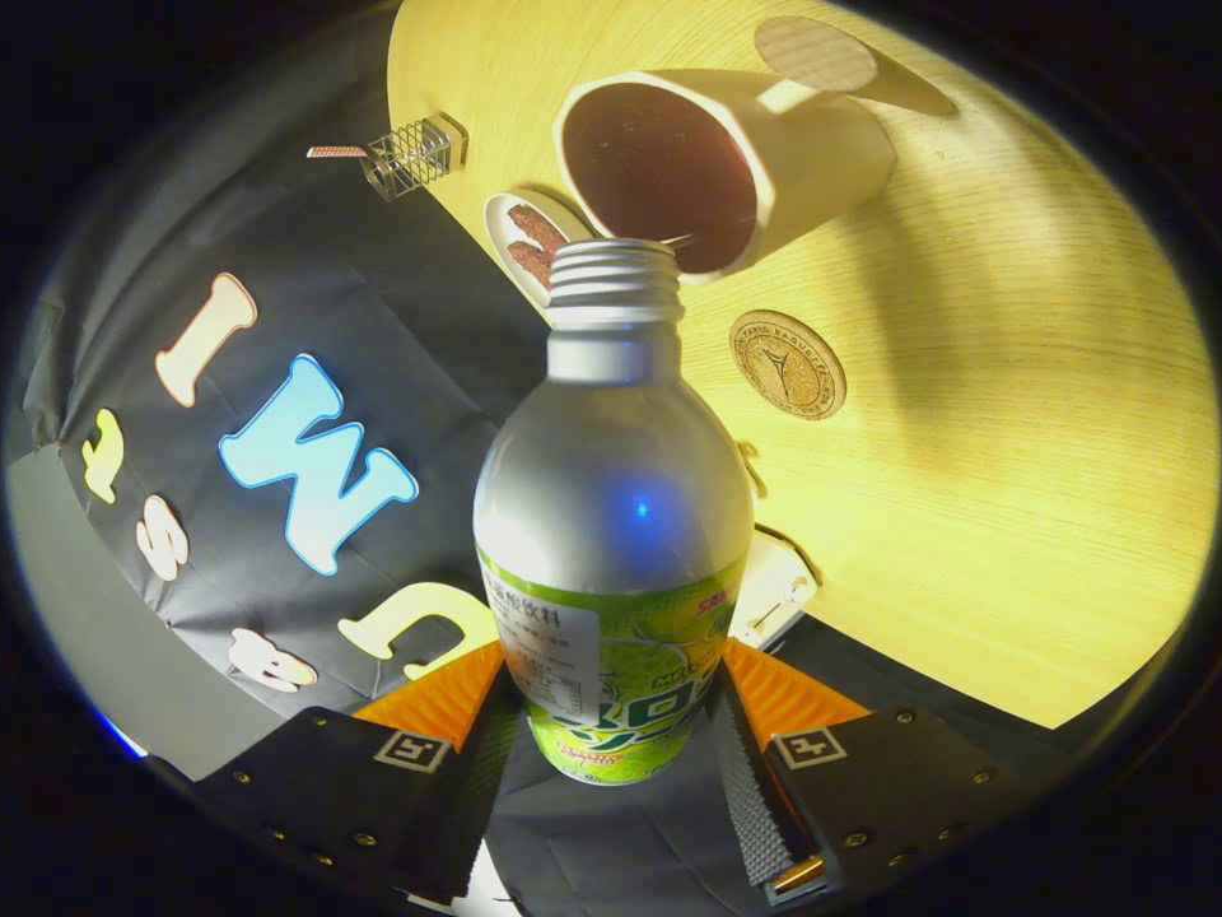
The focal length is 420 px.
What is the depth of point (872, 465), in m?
0.266
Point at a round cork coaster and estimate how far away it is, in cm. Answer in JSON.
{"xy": [788, 364], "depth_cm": 25.8}
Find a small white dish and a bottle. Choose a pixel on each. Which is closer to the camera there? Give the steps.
Small white dish: at (509, 233), depth ≈ 37.1 cm
Bottle: at (611, 534), depth ≈ 7.2 cm
Depths: 7.2 < 37.1
Closer: bottle
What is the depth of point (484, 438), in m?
0.663
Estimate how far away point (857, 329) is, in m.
0.191
